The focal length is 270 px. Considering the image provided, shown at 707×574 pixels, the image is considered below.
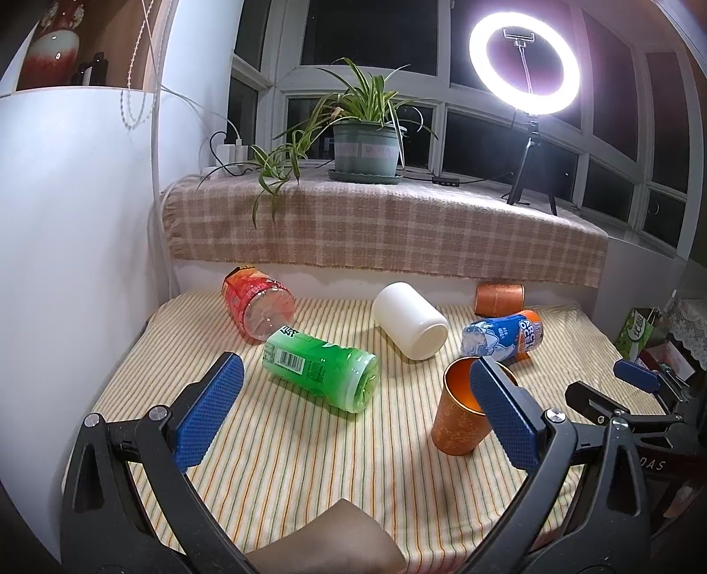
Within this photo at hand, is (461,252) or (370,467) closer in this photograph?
(370,467)

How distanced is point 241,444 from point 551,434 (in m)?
0.268

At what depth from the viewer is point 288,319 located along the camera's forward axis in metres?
0.382

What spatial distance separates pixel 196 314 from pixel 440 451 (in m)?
0.416

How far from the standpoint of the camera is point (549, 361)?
1.115ft

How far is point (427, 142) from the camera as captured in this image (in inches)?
41.78

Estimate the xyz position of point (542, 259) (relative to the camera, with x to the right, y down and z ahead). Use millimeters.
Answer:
(369, -40, 437)

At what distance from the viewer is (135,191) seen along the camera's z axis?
13.69 inches

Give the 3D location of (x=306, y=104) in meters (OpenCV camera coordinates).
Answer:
(-0.204, -0.756, 0.984)

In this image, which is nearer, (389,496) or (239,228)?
(389,496)

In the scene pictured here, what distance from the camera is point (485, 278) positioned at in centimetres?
45.6

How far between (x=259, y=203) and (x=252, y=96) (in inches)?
31.28

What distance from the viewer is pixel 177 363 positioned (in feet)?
1.002

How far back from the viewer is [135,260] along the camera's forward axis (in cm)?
37.7

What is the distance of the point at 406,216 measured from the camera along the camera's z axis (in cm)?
41.5

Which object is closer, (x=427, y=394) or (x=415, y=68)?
(x=427, y=394)

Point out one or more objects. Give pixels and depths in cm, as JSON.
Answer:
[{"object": "plant", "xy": [363, 137], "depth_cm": 44.9}, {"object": "plaid-covered sill", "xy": [380, 230], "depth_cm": 42.7}, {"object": "orange patterned cup", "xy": [460, 420], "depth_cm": 19.1}, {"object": "white cup", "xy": [411, 327], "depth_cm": 32.6}, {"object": "green bottle", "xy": [323, 371], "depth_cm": 26.0}, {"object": "red bottle", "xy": [256, 305], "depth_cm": 34.3}]

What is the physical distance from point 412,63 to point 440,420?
4.110 feet
